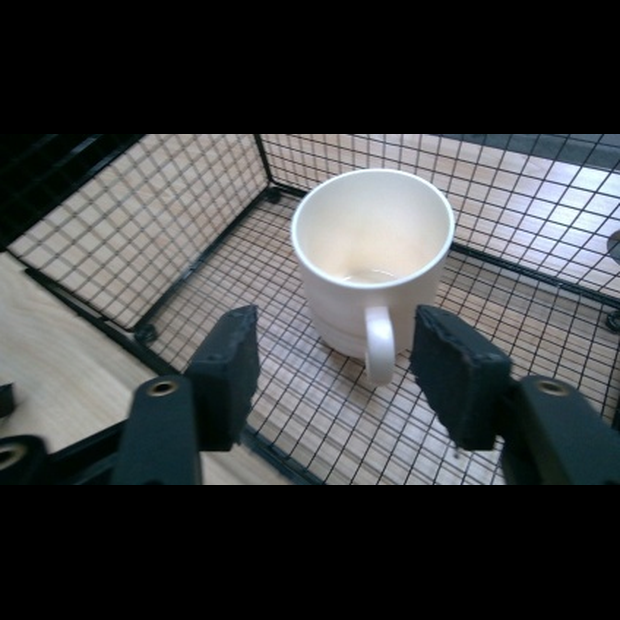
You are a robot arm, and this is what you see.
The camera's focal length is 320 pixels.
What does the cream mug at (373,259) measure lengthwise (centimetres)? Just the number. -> 10.9
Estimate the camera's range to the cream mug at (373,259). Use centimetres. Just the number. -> 23.0
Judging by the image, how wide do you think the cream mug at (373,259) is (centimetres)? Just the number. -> 7.3
